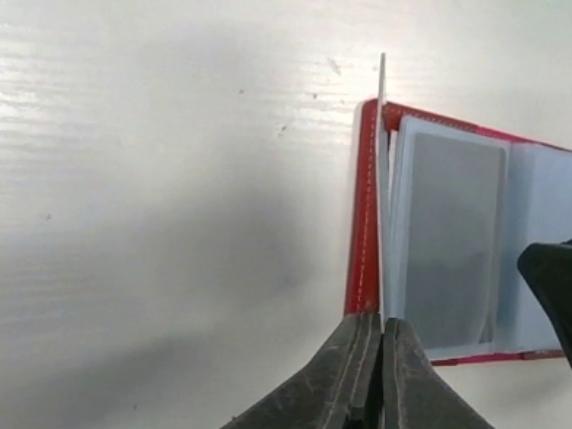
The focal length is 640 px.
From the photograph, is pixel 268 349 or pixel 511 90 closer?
pixel 268 349

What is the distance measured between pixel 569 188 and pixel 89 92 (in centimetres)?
21.2

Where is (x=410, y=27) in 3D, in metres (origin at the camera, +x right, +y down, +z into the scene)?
(0.050, -0.074, 0.252)

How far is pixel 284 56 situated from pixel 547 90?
0.14 metres

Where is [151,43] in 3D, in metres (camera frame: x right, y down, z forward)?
(-0.039, -0.051, 0.206)

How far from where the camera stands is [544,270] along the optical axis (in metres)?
0.22

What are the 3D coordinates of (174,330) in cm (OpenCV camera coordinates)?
(-3.4, 3.7, 21.0)

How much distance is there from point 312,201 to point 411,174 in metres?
0.04

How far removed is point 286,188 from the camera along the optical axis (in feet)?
0.75

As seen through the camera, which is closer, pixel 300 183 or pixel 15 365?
pixel 15 365

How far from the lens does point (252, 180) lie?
222mm

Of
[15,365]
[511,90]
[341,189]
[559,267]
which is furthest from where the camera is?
[511,90]

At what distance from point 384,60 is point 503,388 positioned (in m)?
0.16

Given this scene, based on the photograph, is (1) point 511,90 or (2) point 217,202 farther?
(1) point 511,90

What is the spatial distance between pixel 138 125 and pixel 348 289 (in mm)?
94

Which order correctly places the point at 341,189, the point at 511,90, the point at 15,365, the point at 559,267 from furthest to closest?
the point at 511,90 → the point at 341,189 → the point at 559,267 → the point at 15,365

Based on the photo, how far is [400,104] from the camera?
249 mm

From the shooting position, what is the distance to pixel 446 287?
253mm

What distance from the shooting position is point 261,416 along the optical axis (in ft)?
0.28

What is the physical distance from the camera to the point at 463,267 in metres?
0.26

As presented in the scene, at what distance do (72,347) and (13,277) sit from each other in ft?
0.08

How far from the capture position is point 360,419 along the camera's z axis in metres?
0.09

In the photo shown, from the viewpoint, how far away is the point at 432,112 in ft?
0.85
